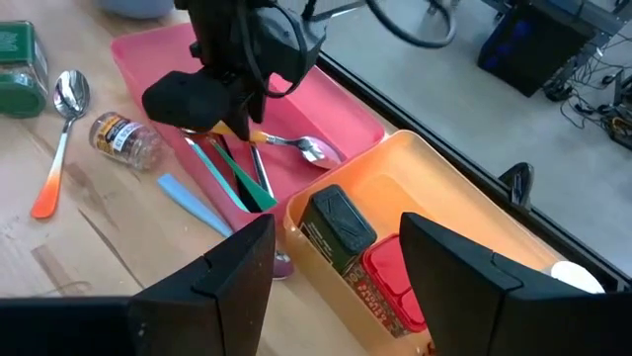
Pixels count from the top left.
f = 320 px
Query: What's the approach-axis offset to the small jar at (123,138) from the fingertips? Don't use digits.
Result: nineteen centimetres
Query: Are the gripper fingertips closer than 20 centimetres to the orange-handled spoon at (71,95)? Return a boolean.
Result: false
Query: sideways move needed to align with the small jar at (123,138)? Don't use digits.
Result: nineteen centimetres to the left
